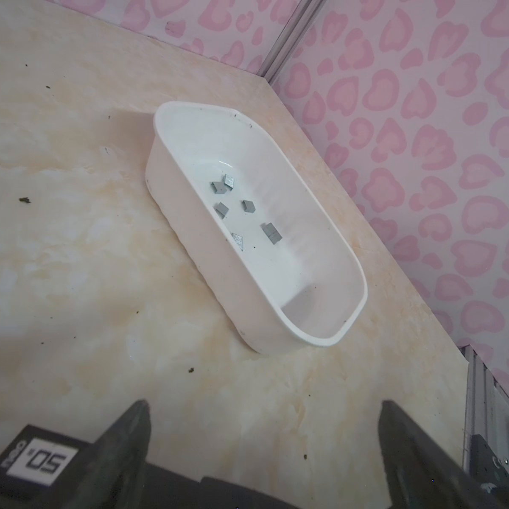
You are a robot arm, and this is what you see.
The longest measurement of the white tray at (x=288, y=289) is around 23.8 centimeters.
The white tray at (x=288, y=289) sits 32.6 centimeters from the camera.
